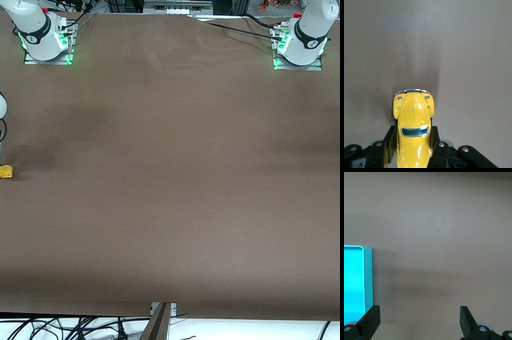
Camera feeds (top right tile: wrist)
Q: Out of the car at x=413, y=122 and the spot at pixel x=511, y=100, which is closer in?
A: car at x=413, y=122
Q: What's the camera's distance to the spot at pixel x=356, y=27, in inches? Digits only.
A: 5.3
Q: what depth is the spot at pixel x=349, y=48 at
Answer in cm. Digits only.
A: 13.5
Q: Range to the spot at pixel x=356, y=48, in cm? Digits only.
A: 13.6
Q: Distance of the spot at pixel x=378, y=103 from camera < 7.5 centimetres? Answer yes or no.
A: no
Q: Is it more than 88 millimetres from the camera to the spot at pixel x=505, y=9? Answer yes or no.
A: yes
